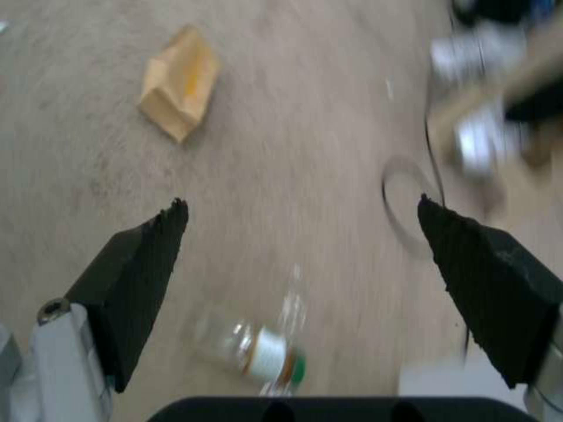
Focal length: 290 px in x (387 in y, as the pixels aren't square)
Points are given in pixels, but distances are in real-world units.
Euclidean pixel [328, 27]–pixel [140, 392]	901 mm
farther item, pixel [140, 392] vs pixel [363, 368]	pixel [363, 368]
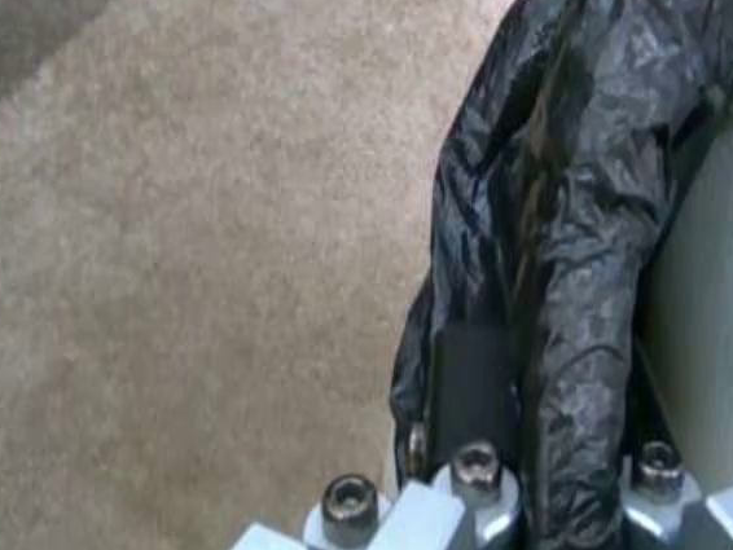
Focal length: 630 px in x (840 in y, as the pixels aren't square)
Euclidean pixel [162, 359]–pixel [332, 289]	114 mm
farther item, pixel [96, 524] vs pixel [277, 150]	pixel [277, 150]
